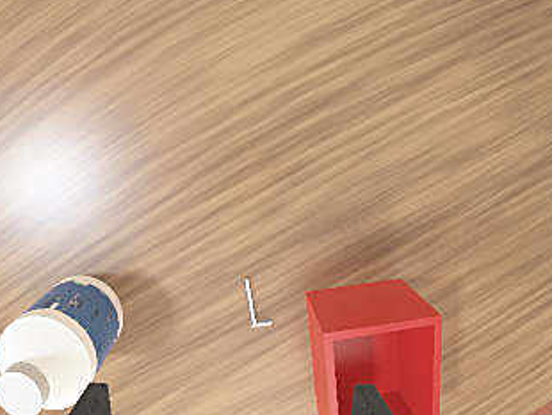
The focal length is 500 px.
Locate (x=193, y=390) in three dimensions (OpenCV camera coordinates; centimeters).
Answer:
(-6.8, 14.9, 38.2)

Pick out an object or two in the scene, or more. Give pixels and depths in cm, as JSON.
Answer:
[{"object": "bin", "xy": [374, 358], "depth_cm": 38.6}, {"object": "bottle", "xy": [57, 346], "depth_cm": 26.2}, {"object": "hex key", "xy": [251, 307], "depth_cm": 37.1}]

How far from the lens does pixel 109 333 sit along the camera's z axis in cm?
32.5

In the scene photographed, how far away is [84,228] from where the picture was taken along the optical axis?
0.358 metres

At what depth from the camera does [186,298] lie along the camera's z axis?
1.217ft

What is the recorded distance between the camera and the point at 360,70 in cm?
35.8

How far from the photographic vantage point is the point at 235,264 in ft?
1.215

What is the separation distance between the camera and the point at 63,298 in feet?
1.006

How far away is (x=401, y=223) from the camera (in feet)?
1.232

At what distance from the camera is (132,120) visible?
0.351m

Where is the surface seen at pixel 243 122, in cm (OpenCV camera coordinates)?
(-2.3, -6.2, 35.7)
